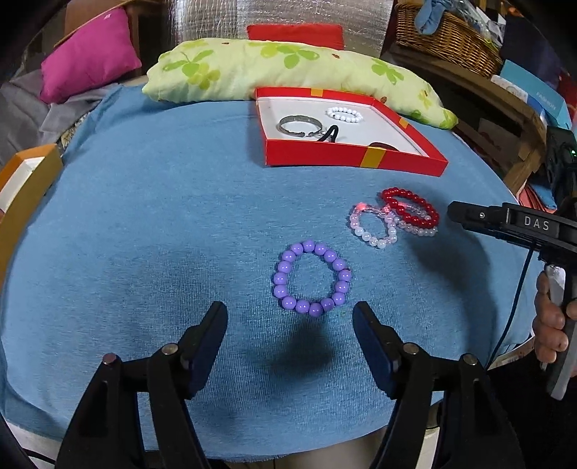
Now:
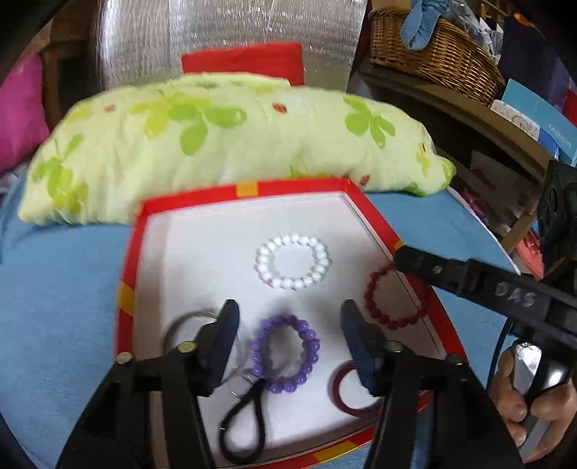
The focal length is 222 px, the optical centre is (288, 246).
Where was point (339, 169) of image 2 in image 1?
[368, 90]
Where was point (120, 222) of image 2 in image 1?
[235, 97]
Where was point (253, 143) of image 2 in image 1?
[323, 68]
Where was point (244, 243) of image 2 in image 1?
[318, 108]
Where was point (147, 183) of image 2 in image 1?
[262, 77]
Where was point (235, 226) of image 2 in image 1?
[311, 104]
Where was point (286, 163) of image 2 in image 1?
[339, 82]
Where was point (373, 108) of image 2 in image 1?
[391, 65]
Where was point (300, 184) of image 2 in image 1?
[346, 95]
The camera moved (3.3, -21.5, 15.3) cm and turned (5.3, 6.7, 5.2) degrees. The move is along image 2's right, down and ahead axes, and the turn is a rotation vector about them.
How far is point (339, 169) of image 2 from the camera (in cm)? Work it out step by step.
Same point in image 1: (368, 90)
Lens distortion: too large to triangulate
Depth by eye ~ 25.6 cm
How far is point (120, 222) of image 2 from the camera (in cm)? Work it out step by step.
Same point in image 1: (235, 97)
Lens distortion: too large to triangulate
Depth by eye ~ 20.9 cm
